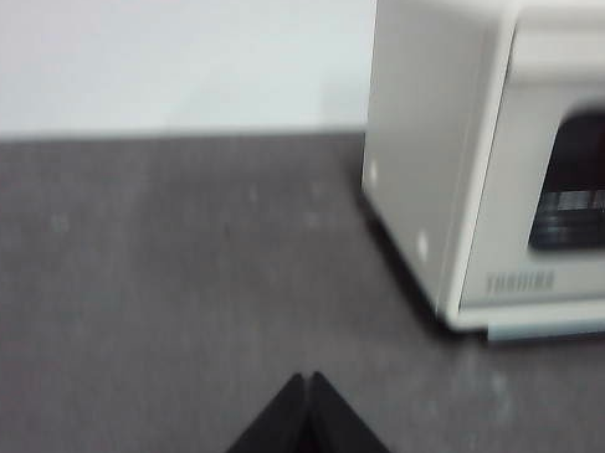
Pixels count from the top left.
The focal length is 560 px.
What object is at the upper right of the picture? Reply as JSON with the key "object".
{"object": "white countertop oven or microwave"}
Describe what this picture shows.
A blurry view of a white Toshiba oven-like appliance on a mostly bare dark grey surface in front of a white wall, with a dark gripper tip at the bottom edge.
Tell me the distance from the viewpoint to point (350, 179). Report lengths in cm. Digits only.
59.9
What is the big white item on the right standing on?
It is standing on a dark grey, flat surface.
